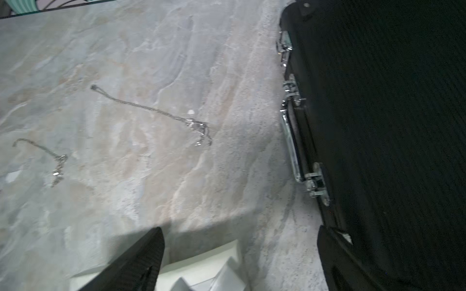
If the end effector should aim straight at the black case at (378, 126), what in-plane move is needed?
Right by 118 mm, up by 38 mm
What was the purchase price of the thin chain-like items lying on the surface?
The price cannot be determined from the photo.
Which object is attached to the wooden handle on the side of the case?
None; the handle appears to be metal.
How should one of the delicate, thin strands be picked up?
Gently, by one end, avoiding tangles.
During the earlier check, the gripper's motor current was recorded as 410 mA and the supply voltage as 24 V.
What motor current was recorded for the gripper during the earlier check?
410 mA.
